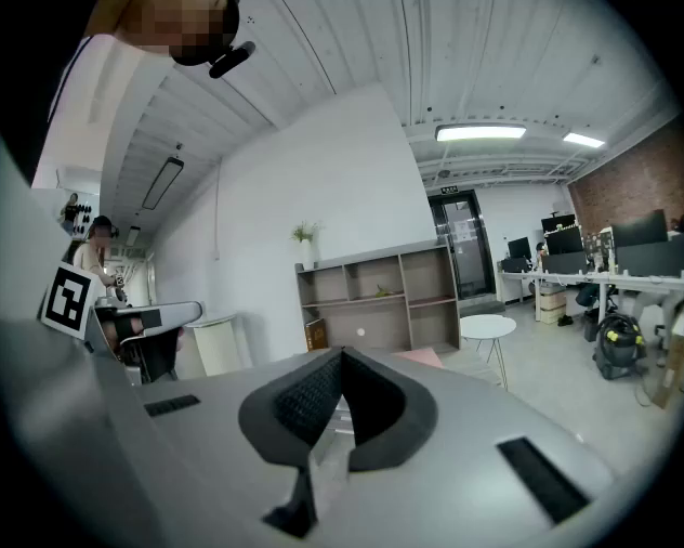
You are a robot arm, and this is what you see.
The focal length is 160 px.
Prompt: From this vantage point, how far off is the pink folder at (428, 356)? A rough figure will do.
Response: Close to 629mm.

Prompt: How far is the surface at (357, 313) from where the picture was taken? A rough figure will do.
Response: 1004mm from the camera.

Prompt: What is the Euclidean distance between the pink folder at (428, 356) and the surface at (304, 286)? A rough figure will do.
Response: I'd say 799mm.

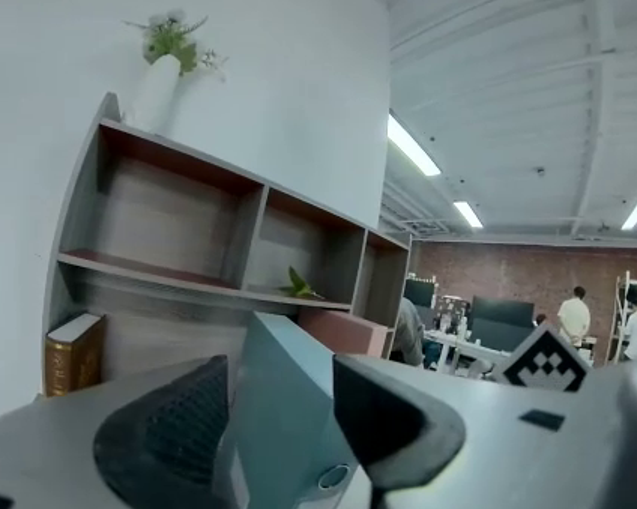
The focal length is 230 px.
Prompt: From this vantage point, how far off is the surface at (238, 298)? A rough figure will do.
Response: Close to 501mm.

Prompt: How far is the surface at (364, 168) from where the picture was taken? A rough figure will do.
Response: 807mm from the camera.

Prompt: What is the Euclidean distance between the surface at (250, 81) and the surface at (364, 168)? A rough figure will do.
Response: I'd say 488mm.

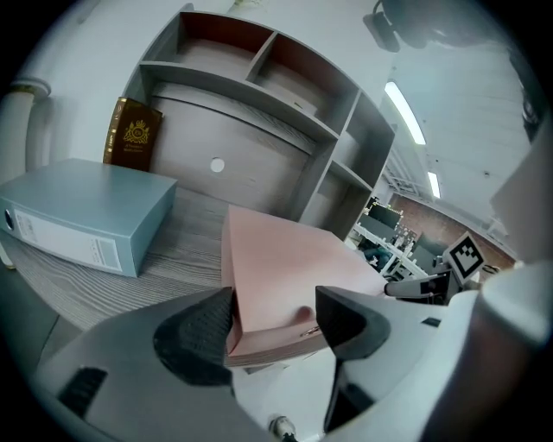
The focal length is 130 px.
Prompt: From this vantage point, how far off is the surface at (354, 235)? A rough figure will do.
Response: Close to 2462mm.

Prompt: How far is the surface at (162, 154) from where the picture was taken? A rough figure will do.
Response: 323mm from the camera.

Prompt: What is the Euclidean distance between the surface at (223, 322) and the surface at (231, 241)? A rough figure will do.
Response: I'd say 90mm.

